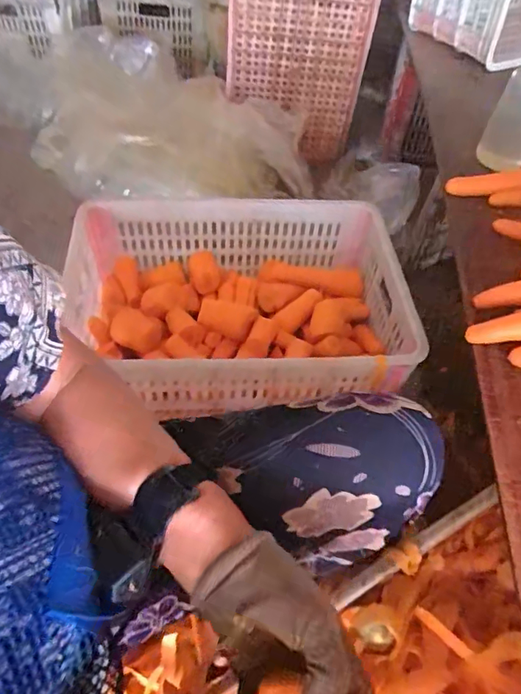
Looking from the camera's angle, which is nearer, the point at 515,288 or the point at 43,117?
the point at 515,288

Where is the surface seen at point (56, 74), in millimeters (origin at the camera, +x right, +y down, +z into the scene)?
(-547, -730, 1327)

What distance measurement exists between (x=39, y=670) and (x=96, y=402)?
183 mm

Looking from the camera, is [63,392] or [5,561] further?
[63,392]

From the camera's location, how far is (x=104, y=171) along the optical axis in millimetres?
1178

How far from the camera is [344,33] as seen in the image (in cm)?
115.6

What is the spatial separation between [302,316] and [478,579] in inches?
17.62

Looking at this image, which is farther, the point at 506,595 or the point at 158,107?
the point at 158,107

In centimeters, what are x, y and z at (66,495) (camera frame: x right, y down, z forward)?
(-13.2, 10.2, 33.8)

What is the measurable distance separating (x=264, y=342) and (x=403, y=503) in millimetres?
459

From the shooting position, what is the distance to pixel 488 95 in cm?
111.2

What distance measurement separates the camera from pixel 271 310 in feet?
2.78

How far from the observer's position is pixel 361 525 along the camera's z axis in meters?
0.39

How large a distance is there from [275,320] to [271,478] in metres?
0.46

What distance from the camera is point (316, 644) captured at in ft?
0.99

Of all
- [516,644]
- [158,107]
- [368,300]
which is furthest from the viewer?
[158,107]

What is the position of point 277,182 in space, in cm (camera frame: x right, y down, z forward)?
(4.0, -40.0, 120.5)

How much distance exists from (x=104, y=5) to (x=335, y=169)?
84.6 cm

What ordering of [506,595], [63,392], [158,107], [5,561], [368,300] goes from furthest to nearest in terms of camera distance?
[158,107] > [368,300] > [506,595] > [63,392] > [5,561]

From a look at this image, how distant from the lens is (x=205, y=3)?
1422 mm

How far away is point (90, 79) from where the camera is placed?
1.28 meters

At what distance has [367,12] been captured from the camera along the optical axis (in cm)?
111.0

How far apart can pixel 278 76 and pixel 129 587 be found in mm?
1235
